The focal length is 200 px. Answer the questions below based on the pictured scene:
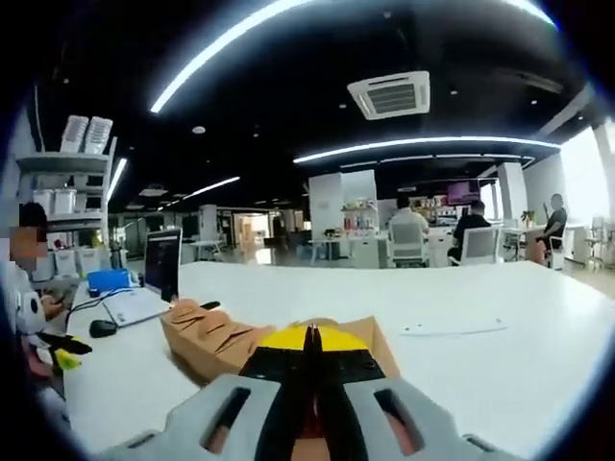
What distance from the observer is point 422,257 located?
2367 millimetres

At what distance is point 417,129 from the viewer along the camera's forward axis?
2.81 meters

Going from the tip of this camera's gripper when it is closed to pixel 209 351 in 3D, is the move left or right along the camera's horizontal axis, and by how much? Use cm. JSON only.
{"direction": "left", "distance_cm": 14.6}

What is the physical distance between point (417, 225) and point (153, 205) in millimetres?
6370

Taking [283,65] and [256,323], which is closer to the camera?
[256,323]

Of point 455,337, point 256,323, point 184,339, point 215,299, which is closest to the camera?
point 184,339

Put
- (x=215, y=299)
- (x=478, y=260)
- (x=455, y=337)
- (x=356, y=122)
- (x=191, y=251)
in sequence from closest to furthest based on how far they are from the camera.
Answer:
(x=455, y=337) < (x=215, y=299) < (x=478, y=260) < (x=356, y=122) < (x=191, y=251)

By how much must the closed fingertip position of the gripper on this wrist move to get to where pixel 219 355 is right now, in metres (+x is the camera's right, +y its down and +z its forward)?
(-0.128, 0.101, 0.073)

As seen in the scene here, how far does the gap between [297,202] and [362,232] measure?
2.15m

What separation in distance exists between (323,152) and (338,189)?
1269mm

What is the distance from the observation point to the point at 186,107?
1.96 meters

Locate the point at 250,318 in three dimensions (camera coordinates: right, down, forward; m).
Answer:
(-0.166, 0.232, 0.492)

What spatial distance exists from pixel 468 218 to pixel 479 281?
1562 mm

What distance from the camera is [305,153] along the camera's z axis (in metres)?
3.96

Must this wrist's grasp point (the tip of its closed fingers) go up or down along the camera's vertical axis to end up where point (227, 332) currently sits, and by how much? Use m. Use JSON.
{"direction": "down", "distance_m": 0.095}

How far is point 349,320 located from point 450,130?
12.316 ft

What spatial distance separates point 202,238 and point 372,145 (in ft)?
14.95

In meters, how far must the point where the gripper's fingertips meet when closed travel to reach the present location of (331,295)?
0.55

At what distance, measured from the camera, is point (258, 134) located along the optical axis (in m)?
3.09

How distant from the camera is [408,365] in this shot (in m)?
0.25

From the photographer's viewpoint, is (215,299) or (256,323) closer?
(256,323)

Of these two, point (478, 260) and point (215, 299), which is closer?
point (215, 299)

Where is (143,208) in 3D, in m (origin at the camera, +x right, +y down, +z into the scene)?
(-4.921, -0.675, 4.377)

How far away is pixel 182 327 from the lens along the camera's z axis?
0.860 ft

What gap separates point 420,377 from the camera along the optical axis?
21.3 centimetres

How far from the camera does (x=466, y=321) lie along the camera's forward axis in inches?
12.88

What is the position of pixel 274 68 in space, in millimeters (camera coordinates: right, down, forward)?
(-400, -1733, 1603)
